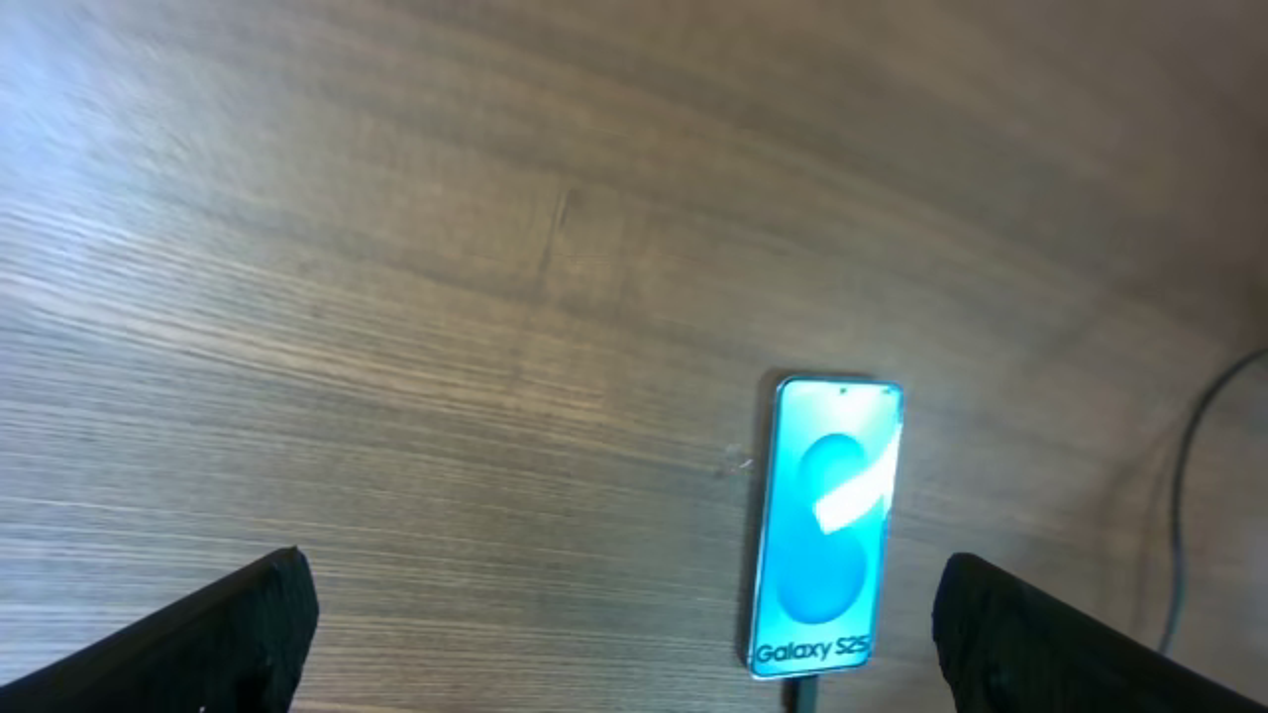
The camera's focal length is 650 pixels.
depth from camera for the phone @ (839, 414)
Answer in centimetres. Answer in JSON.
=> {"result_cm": 30.4}
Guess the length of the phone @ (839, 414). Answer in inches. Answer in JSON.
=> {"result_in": 5.7}
